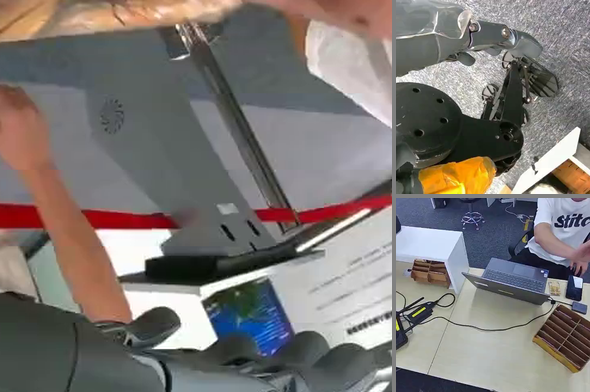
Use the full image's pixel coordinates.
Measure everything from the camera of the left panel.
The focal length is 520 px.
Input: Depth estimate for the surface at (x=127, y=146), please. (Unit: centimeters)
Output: 130.5 centimeters
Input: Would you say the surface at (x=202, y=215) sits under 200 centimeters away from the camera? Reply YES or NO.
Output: YES
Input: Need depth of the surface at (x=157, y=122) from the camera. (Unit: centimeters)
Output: 128.1 centimeters
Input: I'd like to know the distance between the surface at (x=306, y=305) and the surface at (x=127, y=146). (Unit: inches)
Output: 267.3 inches
